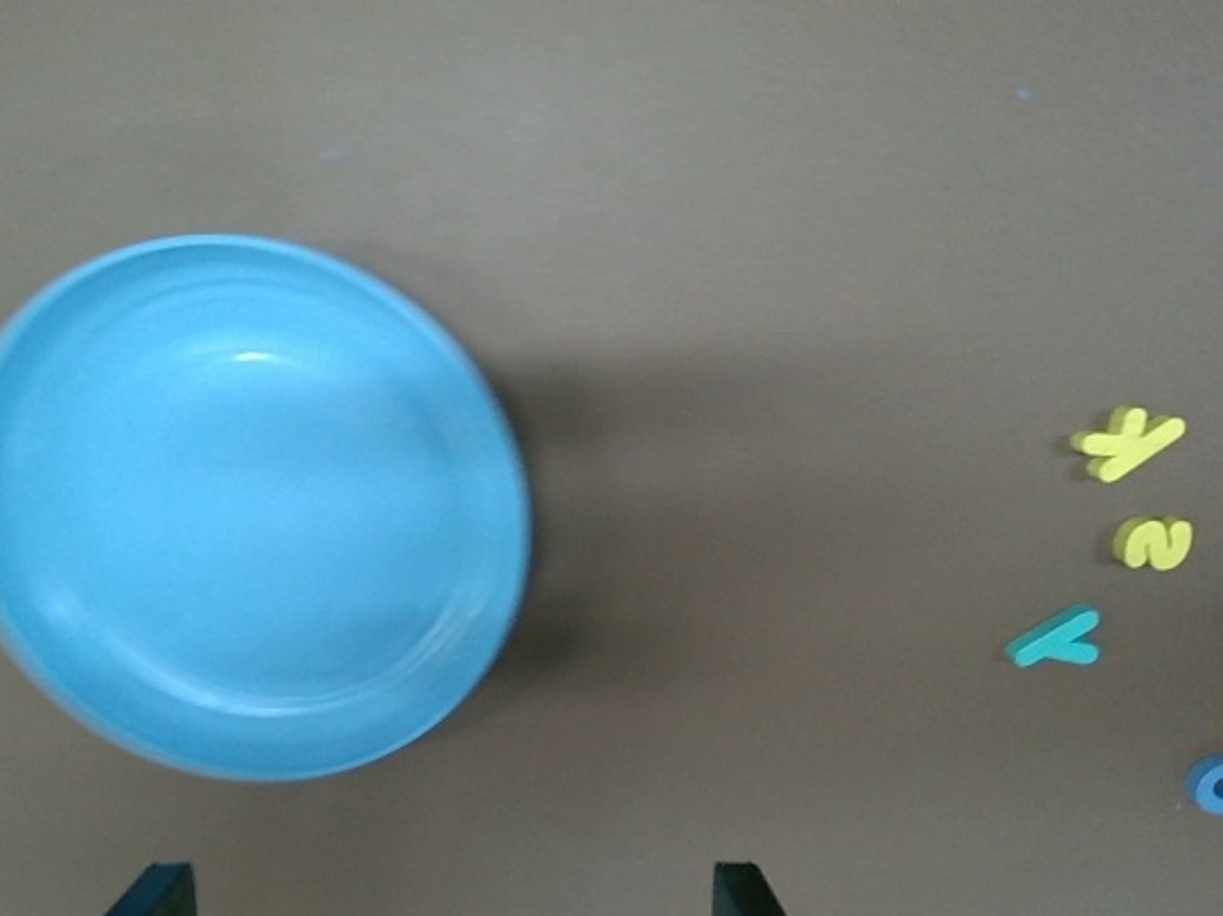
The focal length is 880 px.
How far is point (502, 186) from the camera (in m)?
0.29
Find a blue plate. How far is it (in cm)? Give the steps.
Pixel: (242, 506)
Opposite edges: (33, 301), (445, 712)
Size in the image = √((445 − 33)² + (712 − 301)²) = 582 px
True size ≈ 19.9 cm
Depth = focal length × true size / size in the image = 880 × 19.9 / 582 = 30.1 cm
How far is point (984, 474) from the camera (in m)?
0.33
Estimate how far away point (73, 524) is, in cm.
31.7
